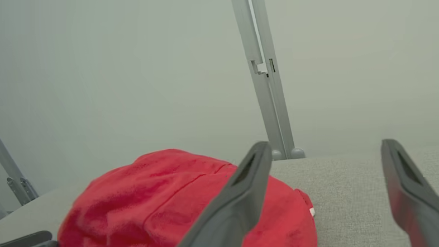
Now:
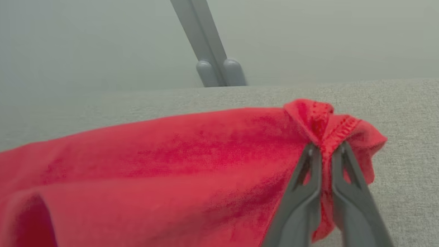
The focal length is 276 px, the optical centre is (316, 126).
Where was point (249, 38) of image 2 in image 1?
[315, 132]
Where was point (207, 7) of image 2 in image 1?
[285, 111]
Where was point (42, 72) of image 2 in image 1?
hidden
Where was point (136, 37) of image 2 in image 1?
[227, 135]
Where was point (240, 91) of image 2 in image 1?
[330, 158]
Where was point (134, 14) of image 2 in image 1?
[230, 117]
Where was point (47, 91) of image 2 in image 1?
hidden
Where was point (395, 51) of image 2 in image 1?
[432, 136]
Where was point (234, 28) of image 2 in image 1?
[304, 125]
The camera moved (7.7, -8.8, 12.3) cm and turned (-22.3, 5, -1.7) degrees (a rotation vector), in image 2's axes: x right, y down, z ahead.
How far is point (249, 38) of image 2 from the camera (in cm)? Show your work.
Same point in image 1: (315, 132)
Lens distortion: small
Without the rotation = (315, 132) rotated by (22.3, -5, 1.7) degrees = (291, 19)
Shift in x = 291 - 249 = 42 px
Pixels from centre = 291 - 316 = -25 px
Depth = (focal length * move right - pixels from centre * move ahead) / shift = (276 * 7.7 - (-25) * 12.3) / 42 = (2125.2 - (-307.5)) / 42 = 2432.7 / 42 = 57.9 cm
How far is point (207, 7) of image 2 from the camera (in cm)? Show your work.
Same point in image 1: (285, 111)
Lens distortion: small
Without the rotation = (285, 111) rotated by (22.3, -5, 1.7) degrees = (258, -8)
Shift in x = 258 - 207 = 51 px
Pixels from centre = 258 - 316 = -58 px
Depth = (focal length * move right - pixels from centre * move ahead) / shift = (276 * 7.7 - (-58) * 12.3) / 51 = (2125.2 - (-713.4)) / 51 = 2838.6 / 51 = 55.7 cm
